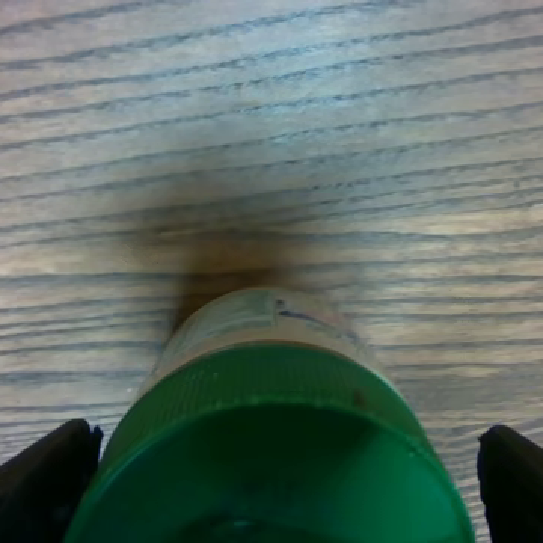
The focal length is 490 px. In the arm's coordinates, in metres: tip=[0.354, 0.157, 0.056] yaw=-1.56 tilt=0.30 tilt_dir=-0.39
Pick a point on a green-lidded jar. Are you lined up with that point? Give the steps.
Green-lidded jar: pixel (270, 450)
Going straight down, the gripper lands at: (300, 448)
Offset right in the picture ≈ -0.007 m
Offset up in the picture ≈ 0.013 m
Picture right, in the arm's axes = (cos(yaw), sin(yaw)) = (cos(-1.56), sin(-1.56)) = (0.011, -1.000)
Picture up, in the arm's axes = (-sin(yaw), cos(yaw)) = (1.000, 0.011)
Move = offset right * picture right + offset up * picture up = -0.007 * (0.011, -1.000) + 0.013 * (1.000, 0.011) = (0.013, 0.007) m
New position = tip + move = (0.354, 0.157) + (0.013, 0.007) = (0.367, 0.164) m
Length of the move = sqrt(0.013^2 + 0.007^2) = 0.015 m
Lined up (within 0.02 m)? 0.015 < 0.02, so yes
